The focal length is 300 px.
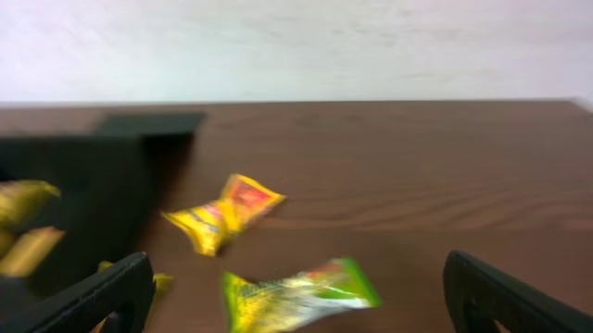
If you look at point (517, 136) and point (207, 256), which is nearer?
point (207, 256)

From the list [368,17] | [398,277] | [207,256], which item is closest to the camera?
[398,277]

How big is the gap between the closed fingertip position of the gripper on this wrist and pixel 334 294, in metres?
0.168

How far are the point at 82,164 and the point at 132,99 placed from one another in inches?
12.58

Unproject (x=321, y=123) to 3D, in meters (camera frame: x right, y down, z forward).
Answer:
(0.049, -0.073, 0.527)

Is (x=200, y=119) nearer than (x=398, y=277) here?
No

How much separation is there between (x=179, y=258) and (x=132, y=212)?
0.238 feet

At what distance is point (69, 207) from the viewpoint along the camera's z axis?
35.6 centimetres

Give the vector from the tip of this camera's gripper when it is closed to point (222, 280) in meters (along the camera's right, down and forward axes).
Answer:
(-0.065, 0.072, 0.182)

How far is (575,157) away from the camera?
42.9cm

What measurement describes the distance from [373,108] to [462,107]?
17.0 cm

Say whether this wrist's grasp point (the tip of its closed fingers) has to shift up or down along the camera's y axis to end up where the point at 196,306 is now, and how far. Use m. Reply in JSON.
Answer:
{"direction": "down", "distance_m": 0.086}

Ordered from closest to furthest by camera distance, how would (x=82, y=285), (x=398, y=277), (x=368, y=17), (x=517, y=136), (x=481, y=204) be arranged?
1. (x=82, y=285)
2. (x=398, y=277)
3. (x=481, y=204)
4. (x=517, y=136)
5. (x=368, y=17)

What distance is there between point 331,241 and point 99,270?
0.212 metres

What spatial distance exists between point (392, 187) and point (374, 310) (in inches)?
6.75

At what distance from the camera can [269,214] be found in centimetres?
34.6

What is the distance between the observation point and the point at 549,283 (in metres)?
0.267

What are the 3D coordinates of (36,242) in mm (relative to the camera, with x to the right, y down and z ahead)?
(-240, 72, 278)

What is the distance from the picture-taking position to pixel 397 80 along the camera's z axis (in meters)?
0.592

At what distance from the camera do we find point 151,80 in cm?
60.9

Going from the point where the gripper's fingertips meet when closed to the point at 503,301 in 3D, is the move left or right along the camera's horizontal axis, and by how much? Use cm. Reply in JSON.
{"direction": "right", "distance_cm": 4.7}

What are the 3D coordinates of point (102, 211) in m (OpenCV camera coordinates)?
(-0.169, 0.041, 0.263)

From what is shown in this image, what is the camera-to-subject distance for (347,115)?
55.3cm

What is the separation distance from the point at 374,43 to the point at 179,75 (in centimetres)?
38.5

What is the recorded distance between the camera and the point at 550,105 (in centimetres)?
57.2

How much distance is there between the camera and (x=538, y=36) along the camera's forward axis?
0.537 metres
